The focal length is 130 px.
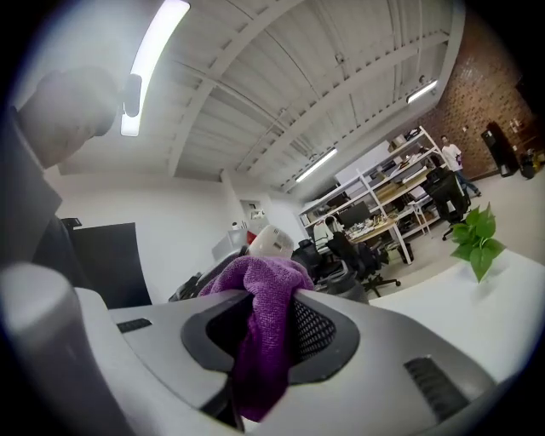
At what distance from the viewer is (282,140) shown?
2.116m

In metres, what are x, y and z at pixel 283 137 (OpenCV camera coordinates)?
(0.165, -1.493, 2.090)

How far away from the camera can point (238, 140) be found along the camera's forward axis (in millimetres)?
1855

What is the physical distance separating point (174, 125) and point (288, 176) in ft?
9.754

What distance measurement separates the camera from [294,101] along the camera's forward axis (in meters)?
1.518

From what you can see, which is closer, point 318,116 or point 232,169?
point 318,116

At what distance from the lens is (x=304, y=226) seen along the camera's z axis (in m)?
3.533

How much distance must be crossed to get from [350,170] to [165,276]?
211.96 inches

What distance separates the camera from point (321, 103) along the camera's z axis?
1596 mm

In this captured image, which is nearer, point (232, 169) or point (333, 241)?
point (333, 241)

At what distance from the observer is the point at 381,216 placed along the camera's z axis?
6.926ft

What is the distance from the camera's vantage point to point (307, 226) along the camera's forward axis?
11.070ft

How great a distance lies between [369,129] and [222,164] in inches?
140.31

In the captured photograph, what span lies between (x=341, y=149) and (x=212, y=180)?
3192 millimetres

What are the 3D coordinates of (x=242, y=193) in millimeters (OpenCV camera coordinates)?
(-569, -472, 2242)

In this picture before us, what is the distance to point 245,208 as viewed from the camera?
2.120m

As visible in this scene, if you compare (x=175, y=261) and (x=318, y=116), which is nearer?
(x=175, y=261)
